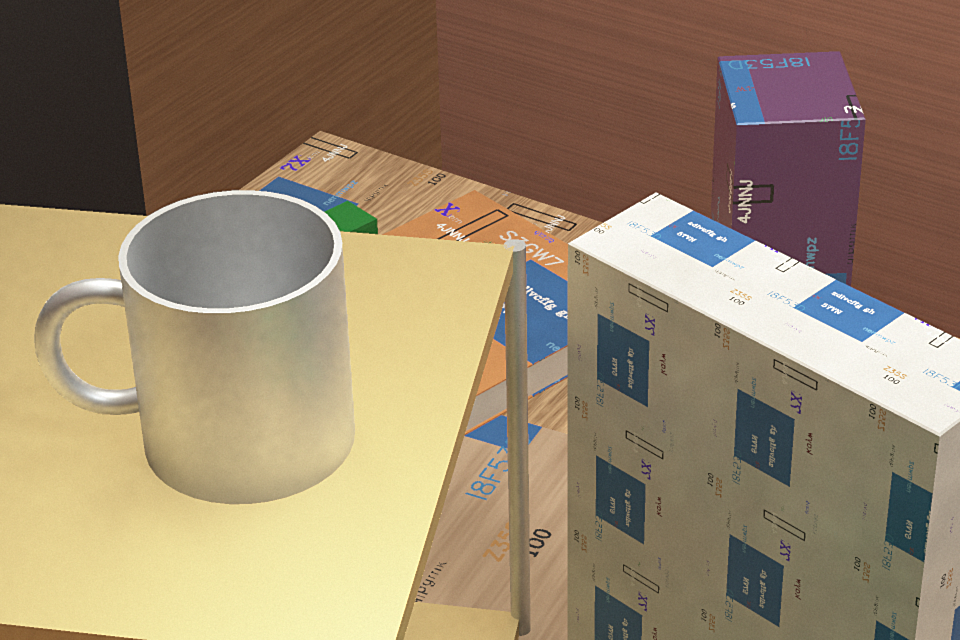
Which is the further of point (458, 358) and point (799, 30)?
point (799, 30)

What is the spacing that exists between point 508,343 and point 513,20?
63.5 centimetres

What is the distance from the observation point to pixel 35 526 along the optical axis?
2.799 feet

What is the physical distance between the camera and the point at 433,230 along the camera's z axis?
4.605 ft

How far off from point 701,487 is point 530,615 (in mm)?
243

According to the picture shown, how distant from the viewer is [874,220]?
5.034 ft

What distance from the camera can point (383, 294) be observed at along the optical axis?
976mm

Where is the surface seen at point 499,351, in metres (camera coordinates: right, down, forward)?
(0.011, 0.018, 1.296)

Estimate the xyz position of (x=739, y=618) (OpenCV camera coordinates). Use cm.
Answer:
(10.8, 12.5, 93.4)

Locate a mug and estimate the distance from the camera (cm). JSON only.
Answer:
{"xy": [226, 368], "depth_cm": 82.4}

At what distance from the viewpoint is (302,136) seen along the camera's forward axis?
3102mm

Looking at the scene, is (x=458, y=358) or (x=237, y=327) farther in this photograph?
(x=458, y=358)

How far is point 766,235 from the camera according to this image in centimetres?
119.5

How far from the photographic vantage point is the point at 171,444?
85.5 cm

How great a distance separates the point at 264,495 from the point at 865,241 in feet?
2.563

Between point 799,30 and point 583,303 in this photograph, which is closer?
point 583,303

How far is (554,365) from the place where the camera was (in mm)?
1303

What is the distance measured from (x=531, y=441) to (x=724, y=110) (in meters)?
0.218
